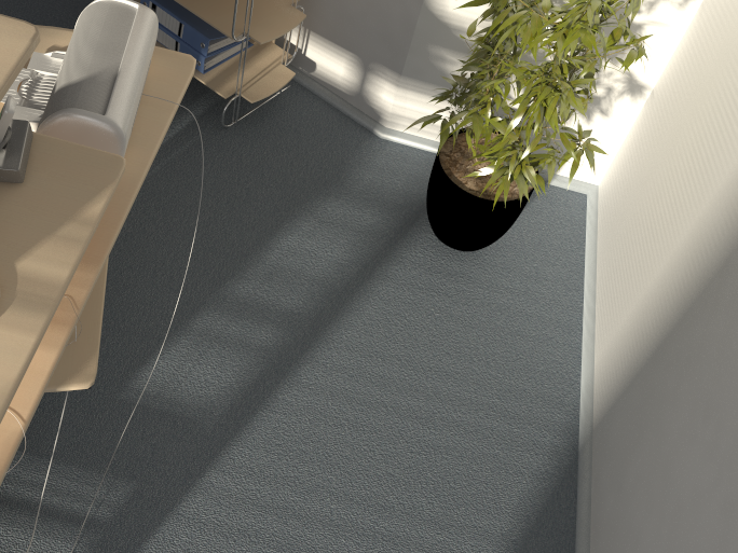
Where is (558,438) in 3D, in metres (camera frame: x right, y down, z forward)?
(0.55, 0.47, 2.81)

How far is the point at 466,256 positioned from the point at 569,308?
37 centimetres

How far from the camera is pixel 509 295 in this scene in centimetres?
312

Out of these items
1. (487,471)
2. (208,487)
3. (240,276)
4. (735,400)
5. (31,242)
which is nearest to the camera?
(31,242)

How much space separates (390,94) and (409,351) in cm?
99

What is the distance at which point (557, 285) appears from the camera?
3194 mm

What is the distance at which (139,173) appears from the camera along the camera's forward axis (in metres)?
2.13

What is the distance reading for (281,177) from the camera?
10.6 ft

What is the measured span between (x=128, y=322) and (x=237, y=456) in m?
0.53

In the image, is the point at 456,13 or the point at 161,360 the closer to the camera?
the point at 161,360

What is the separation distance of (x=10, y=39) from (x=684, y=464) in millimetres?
1645

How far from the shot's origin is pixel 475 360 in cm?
293

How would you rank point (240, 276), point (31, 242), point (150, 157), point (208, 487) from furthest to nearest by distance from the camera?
1. point (240, 276)
2. point (208, 487)
3. point (150, 157)
4. point (31, 242)

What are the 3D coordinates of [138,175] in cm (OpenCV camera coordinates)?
(-52, -23, 213)

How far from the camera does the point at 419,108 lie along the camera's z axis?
133 inches

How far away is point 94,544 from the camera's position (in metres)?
2.33

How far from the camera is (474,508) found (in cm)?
261

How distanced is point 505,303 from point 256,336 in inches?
32.6

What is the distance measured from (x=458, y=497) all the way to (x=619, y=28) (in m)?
1.31

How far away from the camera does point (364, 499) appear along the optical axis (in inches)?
101

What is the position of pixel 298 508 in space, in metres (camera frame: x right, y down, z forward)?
(-0.19, 0.61, 2.50)

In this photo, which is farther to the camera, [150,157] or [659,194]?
[659,194]

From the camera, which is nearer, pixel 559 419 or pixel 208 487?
pixel 208 487
